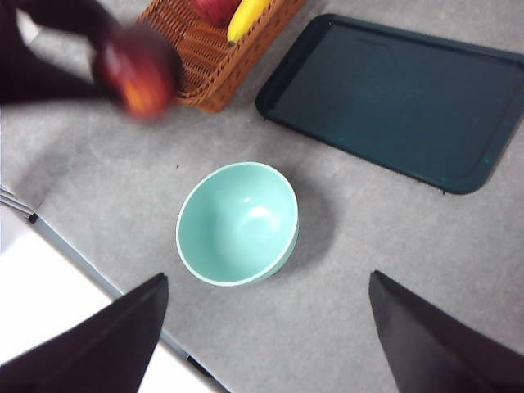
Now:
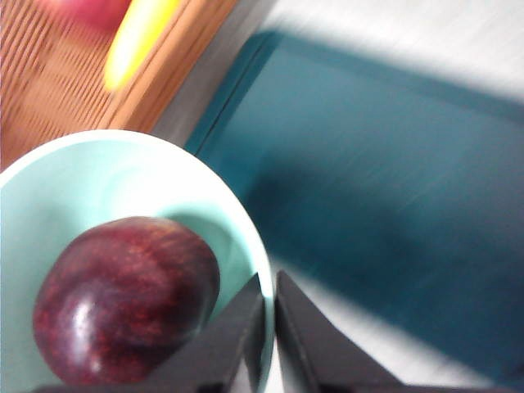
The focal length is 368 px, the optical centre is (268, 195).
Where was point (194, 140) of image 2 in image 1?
[275, 75]
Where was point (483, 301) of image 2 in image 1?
[440, 147]
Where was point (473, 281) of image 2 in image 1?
[436, 138]
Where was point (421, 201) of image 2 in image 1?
[410, 100]
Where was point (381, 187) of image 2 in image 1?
[388, 94]
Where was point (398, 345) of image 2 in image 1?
[389, 173]
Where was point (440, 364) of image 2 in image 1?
[413, 181]
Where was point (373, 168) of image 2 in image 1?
[384, 85]
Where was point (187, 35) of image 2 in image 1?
[277, 13]
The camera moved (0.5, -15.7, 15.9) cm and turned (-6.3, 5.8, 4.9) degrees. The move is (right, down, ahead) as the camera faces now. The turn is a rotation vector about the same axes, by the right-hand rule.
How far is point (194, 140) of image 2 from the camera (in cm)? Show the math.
Match in image 1: (275, 75)
Lens distortion: small
With the camera's turn undone = (275, 75) rotated by (6.3, -5.8, -4.9) degrees = (225, 29)
Shift in y = 29 - 140 = -111 px
Pixels from centre = 29 - 195 = -166 px
Depth = (focal length * move down - pixels from centre * move ahead) / shift = (368 * (-15.7) - (-166) * 15.9) / (-111) = (-5777.6 - (-2639.4)) / (-111) = -3138.2 / (-111) = 28.3 cm
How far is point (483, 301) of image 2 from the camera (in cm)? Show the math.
Match in image 1: (440, 147)
Lens distortion: small
With the camera's turn undone = (440, 147) rotated by (6.3, -5.8, -4.9) degrees = (394, 95)
Shift in y = 95 - 301 = -206 px
Pixels from centre = 95 - 195 = -100 px
Depth = (focal length * move down - pixels from centre * move ahead) / shift = (368 * (-15.7) - (-100) * 15.9) / (-206) = (-5777.6 - (-1590)) / (-206) = -4187.6 / (-206) = 20.3 cm
